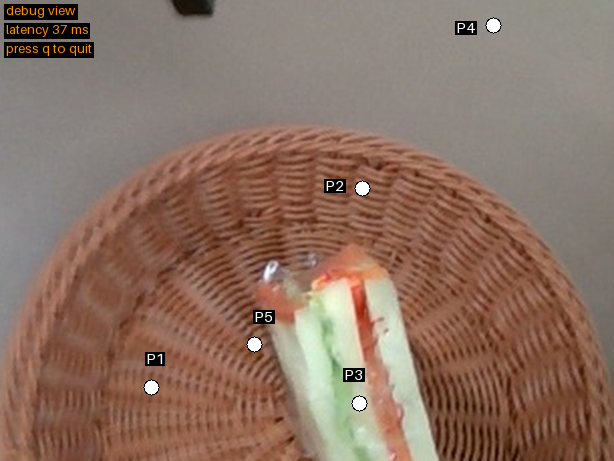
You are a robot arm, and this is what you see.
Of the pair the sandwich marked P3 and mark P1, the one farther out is mark P1.
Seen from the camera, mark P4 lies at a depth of 53.9 centimeters.
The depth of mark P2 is 44.1 centimeters.
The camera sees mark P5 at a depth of 42.5 centimeters.
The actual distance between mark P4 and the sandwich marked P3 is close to 31.4 centimeters.
